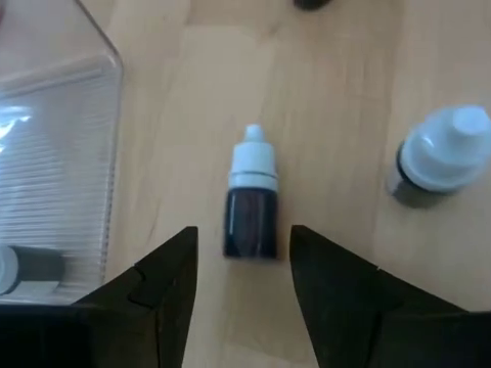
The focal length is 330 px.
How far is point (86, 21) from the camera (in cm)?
18.8
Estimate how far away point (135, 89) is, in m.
0.16
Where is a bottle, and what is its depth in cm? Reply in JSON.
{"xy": [251, 203], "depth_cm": 10.8}
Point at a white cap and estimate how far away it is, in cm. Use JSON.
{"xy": [254, 174], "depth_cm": 11.1}
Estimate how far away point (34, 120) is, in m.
0.18
